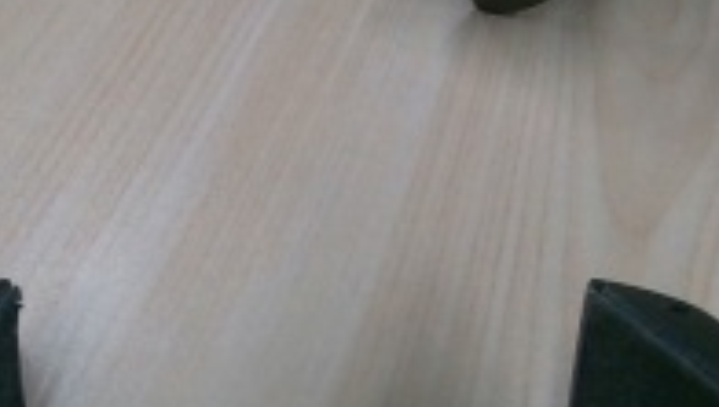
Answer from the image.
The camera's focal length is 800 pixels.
Q: Compare the surface at [221, 1] with the surface at [71, 247]: which one is closer to the camera?
A: Looks like the surface at [71, 247].
Q: Guess how far the surface at [148, 317] is from the lens. Give it in metres.
A: About 0.109 m.
Q: Between the surface at [651, 93] and the surface at [185, 324], which is further from where the shot was taken?
A: The more distant is the surface at [651, 93].
Q: Roughly how far is the surface at [383, 214] from the surface at [148, 317] in the actual scene (metres)?
A: Around 0.041 m.
Q: Find the depth of the surface at [383, 214]. Give it in metres.
A: About 0.130 m.
